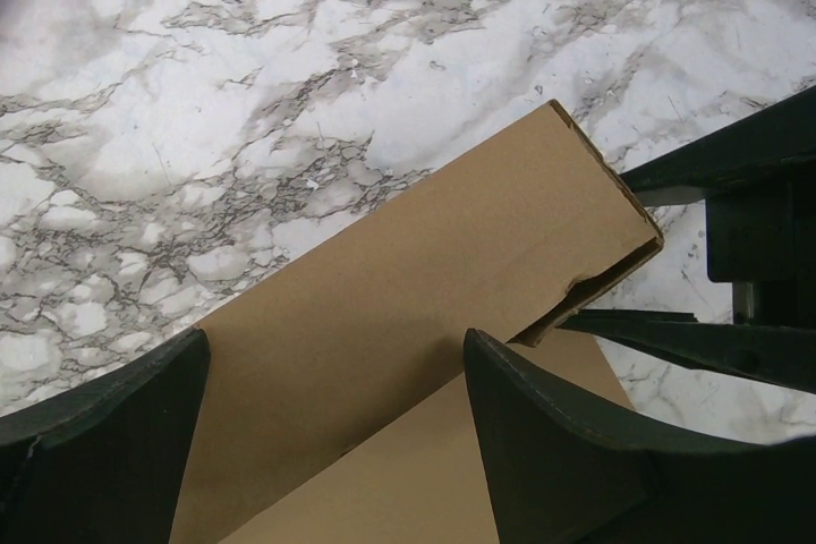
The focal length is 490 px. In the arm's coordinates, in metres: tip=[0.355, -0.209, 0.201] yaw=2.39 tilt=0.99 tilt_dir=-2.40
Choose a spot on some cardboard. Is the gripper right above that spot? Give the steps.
Cardboard: at (506, 240)
Going straight down, the gripper lands at: (334, 339)
Gap right in the image ~ 0.056 m
Gap up in the image ~ 0.032 m
Image right, in the arm's axes = (cos(yaw), sin(yaw)) = (cos(2.39), sin(2.39)) = (-0.731, 0.683)
Image up, in the arm's axes = (-sin(yaw), cos(yaw)) = (-0.683, -0.731)
Move = gap right * image right + gap up * image up = 0.056 * (-0.731, 0.683) + 0.032 * (-0.683, -0.731) = (-0.063, 0.015) m
New position = tip + move = (0.355, -0.209) + (-0.063, 0.015) = (0.292, -0.194) m
Length of the move = sqrt((-0.063)**2 + 0.015**2) = 0.065 m
Lined up (within 0.02 m)? 0.065 >= 0.02, so no
